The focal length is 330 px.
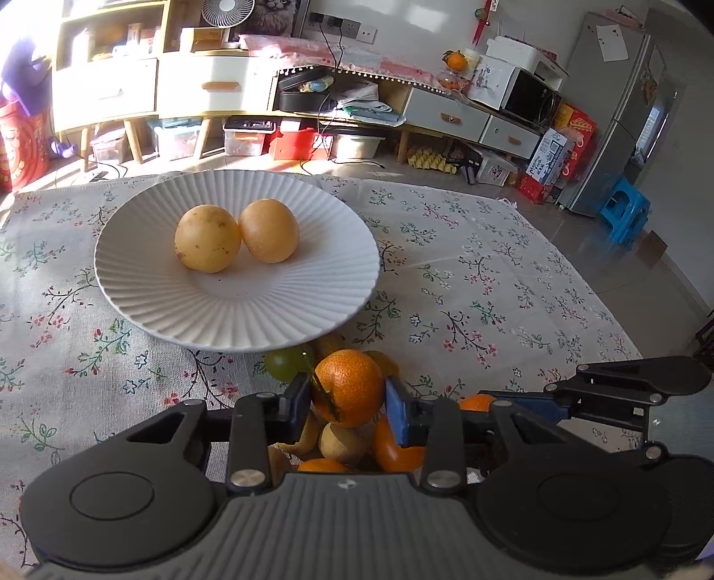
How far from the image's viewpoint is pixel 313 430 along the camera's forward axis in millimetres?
131

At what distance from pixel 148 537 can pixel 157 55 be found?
0.908 metres

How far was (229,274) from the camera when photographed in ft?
0.627

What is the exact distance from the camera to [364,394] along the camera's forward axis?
0.382 feet

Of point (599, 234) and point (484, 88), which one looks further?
point (599, 234)

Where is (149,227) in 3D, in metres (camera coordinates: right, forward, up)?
(-0.123, 0.177, 0.049)

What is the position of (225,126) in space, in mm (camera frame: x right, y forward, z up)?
(-333, 773, 489)

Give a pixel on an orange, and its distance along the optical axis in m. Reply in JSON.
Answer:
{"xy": [349, 387], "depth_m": 0.116}

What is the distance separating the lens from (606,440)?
16.4cm

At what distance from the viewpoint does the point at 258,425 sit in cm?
8.1

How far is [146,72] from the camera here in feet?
1.777

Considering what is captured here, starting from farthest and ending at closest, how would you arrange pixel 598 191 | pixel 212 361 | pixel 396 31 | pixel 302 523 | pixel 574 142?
1. pixel 598 191
2. pixel 574 142
3. pixel 396 31
4. pixel 212 361
5. pixel 302 523

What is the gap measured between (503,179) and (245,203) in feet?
4.463

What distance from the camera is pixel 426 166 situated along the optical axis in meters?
1.143

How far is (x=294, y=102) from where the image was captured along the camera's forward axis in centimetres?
76.8

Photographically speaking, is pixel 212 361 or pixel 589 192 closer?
pixel 212 361

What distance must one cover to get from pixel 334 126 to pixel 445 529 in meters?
1.016

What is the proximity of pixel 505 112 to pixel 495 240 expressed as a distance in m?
1.058
